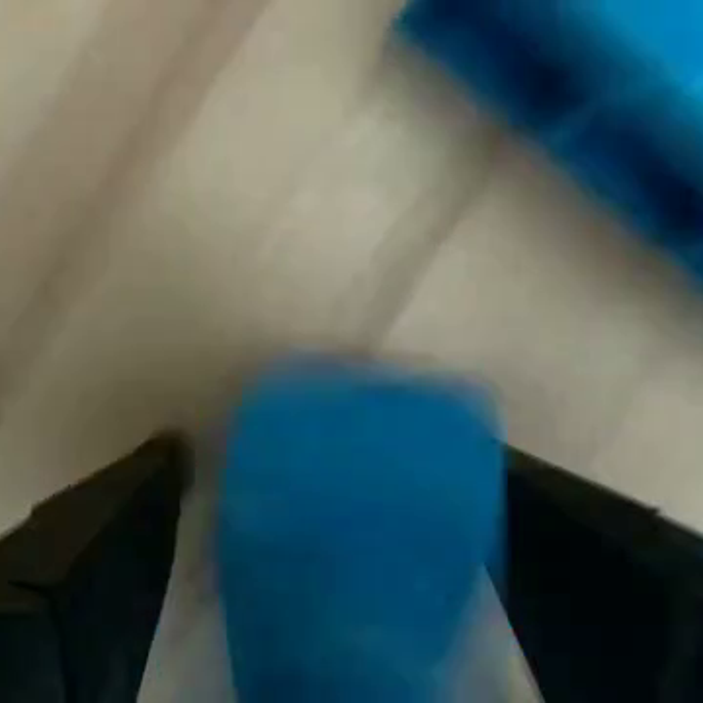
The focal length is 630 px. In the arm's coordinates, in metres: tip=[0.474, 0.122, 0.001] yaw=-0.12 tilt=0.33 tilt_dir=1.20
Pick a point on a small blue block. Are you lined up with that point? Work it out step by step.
Small blue block: at (356, 512)
Where the gripper would land: (324, 460)
Error right in the picture ≈ 0.001 m
Error up in the picture ≈ -0.003 m
Picture right, in the arm's axes = (cos(yaw), sin(yaw)) = (cos(-0.12), sin(-0.12)) = (0.993, -0.120)
Picture up, in the arm's axes = (-sin(yaw), cos(yaw)) = (0.120, 0.993)
Move = error right · picture right + error up · picture up = 0.001 · (0.993, -0.120) + (-0.003) · (0.120, 0.993) = (0.001, -0.003) m
New position = tip + move = (0.474, 0.122) + (0.001, -0.003) = (0.475, 0.119) m
Length of the move = √(0.001² + (-0.003)²) = 0.003 m
Lined up (within 0.02 m)? 0.003 < 0.02, so yes
